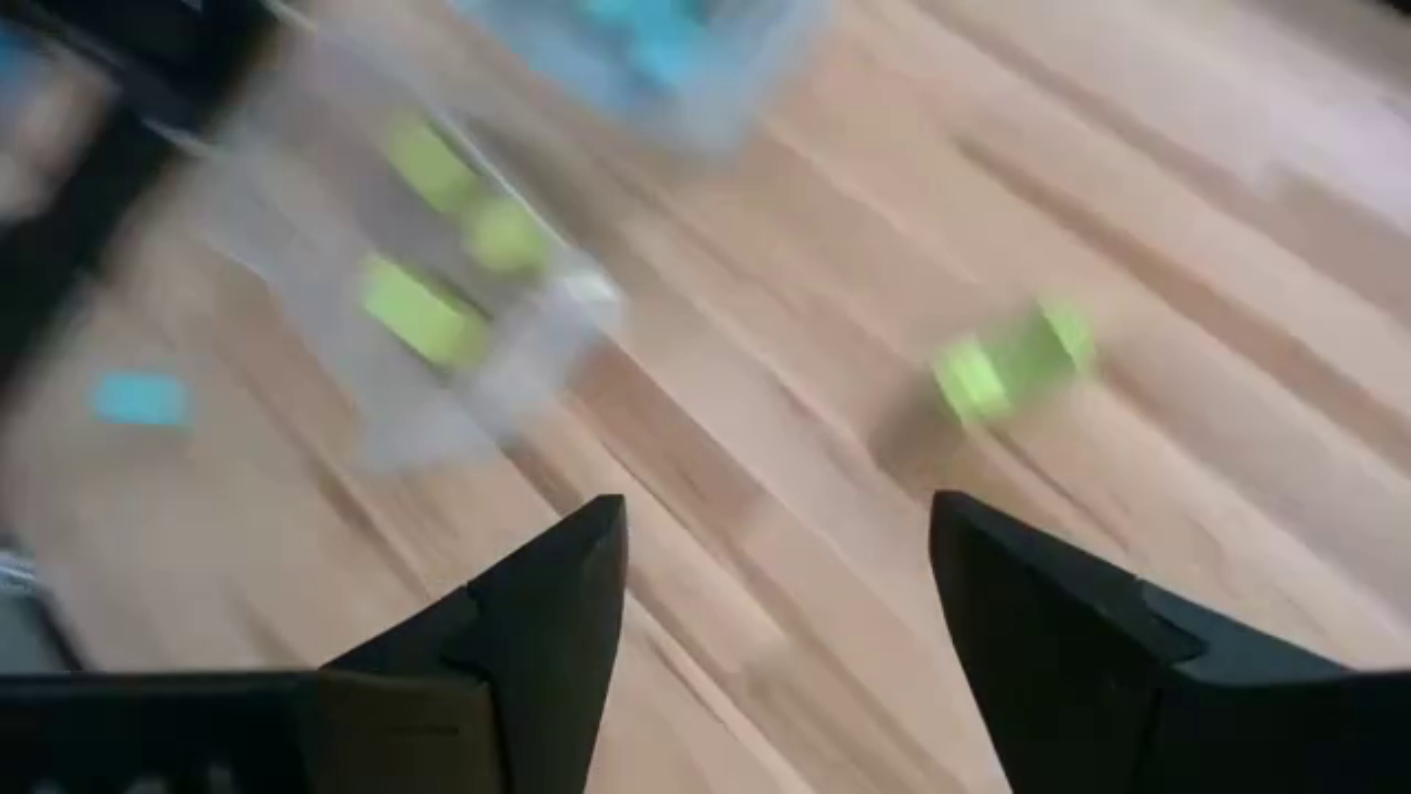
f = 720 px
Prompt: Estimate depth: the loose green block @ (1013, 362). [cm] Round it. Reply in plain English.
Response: The loose green block @ (1013, 362) sits 31 cm from the camera.

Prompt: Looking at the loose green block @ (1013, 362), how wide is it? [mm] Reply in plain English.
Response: Width-wise, the loose green block @ (1013, 362) comes in at 36 mm.

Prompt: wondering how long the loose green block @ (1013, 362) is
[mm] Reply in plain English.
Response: Judging from the image, the loose green block @ (1013, 362) is about 64 mm long.

